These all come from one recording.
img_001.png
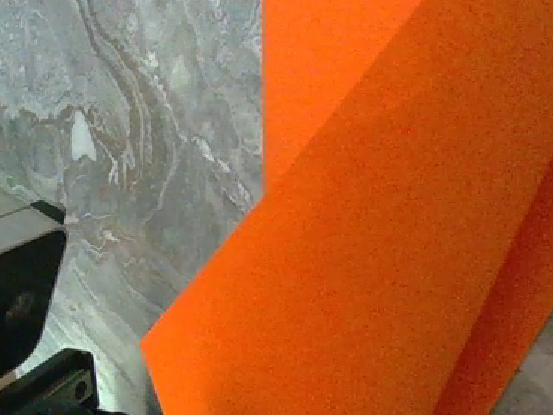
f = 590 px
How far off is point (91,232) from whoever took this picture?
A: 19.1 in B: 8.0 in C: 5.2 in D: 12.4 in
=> B: 8.0 in
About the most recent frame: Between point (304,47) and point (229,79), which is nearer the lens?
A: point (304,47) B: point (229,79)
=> A: point (304,47)
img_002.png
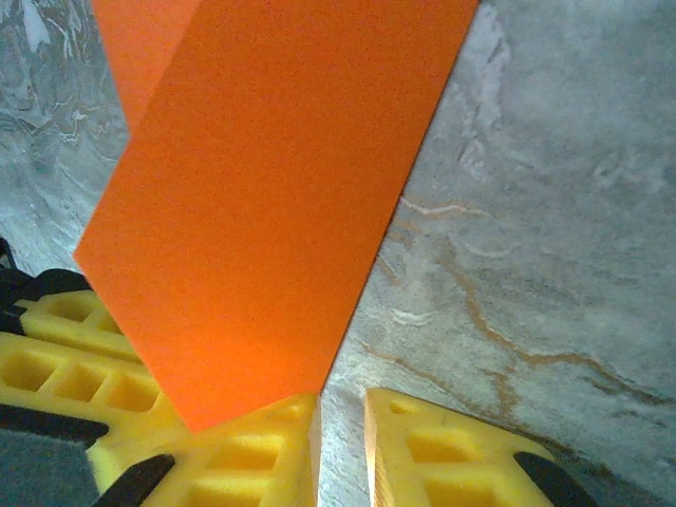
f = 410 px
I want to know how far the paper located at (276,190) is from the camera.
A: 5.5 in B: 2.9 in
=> B: 2.9 in
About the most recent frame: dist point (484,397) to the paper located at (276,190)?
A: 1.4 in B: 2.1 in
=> B: 2.1 in
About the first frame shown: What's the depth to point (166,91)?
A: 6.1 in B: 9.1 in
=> A: 6.1 in
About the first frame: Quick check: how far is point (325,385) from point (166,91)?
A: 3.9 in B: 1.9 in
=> A: 3.9 in
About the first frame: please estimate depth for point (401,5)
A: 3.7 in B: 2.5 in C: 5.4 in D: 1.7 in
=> A: 3.7 in
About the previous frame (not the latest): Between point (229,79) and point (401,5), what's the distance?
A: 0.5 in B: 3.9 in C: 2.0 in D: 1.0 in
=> C: 2.0 in
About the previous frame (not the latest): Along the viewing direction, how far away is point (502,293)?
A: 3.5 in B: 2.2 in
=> A: 3.5 in
